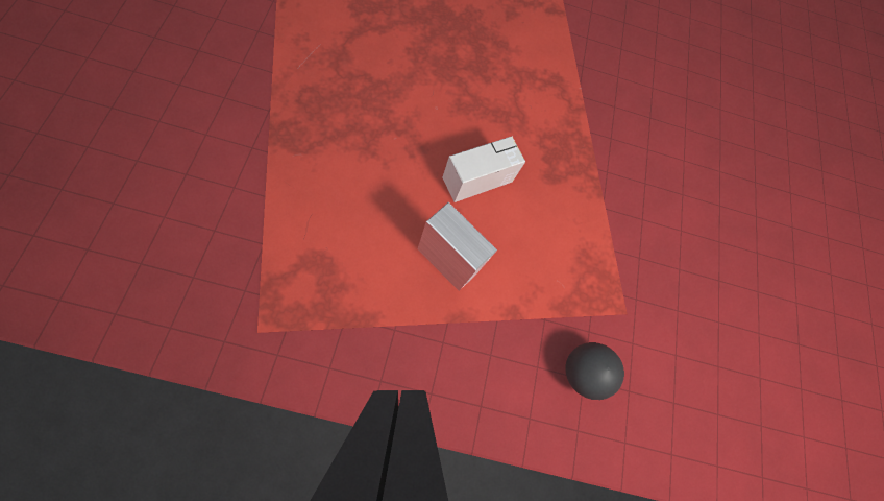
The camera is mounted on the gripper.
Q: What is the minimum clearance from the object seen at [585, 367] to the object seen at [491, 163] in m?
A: 0.153
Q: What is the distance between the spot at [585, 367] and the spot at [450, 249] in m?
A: 0.132
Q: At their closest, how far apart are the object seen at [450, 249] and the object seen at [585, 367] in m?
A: 0.096
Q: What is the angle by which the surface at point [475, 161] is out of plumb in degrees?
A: 90
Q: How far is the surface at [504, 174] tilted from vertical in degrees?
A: 0
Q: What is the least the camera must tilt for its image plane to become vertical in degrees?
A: 70
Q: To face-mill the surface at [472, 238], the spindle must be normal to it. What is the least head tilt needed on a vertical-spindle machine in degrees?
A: 0
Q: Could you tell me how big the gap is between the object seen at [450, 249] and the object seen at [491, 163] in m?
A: 0.033
